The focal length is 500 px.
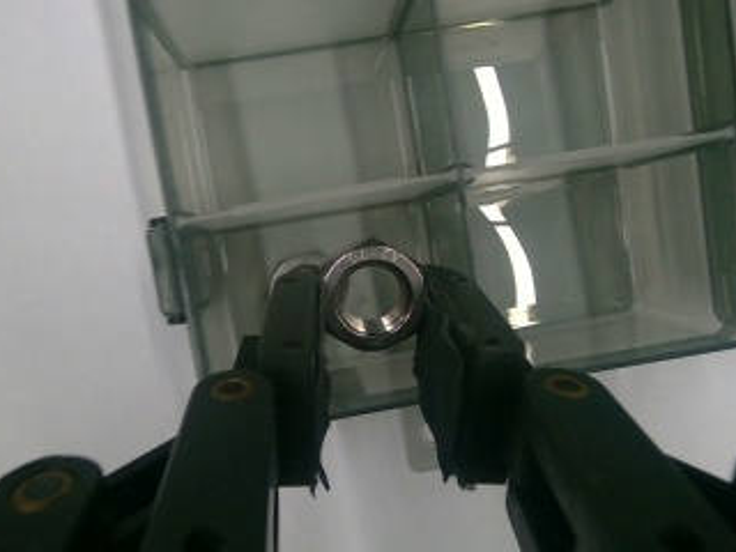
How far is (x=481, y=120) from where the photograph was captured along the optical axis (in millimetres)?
153

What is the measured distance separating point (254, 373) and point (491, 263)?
10.6 centimetres

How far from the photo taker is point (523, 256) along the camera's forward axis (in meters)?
0.158

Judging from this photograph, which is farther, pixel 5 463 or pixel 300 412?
pixel 5 463

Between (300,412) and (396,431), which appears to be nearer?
(300,412)

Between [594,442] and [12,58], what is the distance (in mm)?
169

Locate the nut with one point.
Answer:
(371, 297)

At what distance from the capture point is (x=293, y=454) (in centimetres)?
7.1

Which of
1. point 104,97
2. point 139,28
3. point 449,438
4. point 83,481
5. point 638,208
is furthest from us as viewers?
point 638,208

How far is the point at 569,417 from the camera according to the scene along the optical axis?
0.064 m

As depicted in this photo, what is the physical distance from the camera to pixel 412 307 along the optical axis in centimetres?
8.9

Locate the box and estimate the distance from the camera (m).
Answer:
(647, 208), 0.162 m

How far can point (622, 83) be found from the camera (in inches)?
6.20

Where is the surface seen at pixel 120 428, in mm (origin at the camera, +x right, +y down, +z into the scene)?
(-76, 47, 147)

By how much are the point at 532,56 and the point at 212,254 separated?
0.368ft

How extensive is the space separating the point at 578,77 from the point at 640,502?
0.452 ft

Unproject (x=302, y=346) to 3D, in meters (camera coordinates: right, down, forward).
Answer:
(-0.009, 0.010, 0.071)

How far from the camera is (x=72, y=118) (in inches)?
5.44

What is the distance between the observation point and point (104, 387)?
0.476ft
